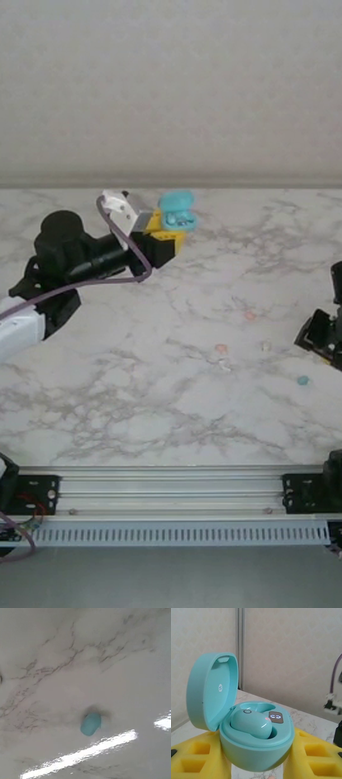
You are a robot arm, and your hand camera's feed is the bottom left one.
Prompt: From the camera's viewpoint, is the spot at column 43, row 768 closer in than the spot at column 120, row 664?
Response: no

Prompt: From the camera's viewpoint, is the spot at column 133, row 773 closer in than the spot at column 102, row 626?
Response: no

Prompt: Estimate depth: the loose teal earbud at column 91, row 723. Give it in cm.
Response: 18.6 cm

